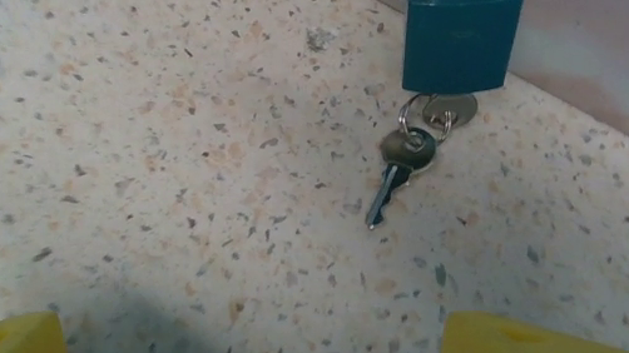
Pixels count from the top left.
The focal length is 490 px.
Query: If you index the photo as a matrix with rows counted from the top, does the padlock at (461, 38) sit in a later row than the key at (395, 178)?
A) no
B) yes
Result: A
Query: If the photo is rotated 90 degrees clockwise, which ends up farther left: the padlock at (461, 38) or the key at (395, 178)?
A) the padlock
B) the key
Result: B
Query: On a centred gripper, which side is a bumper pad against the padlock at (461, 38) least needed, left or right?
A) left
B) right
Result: A
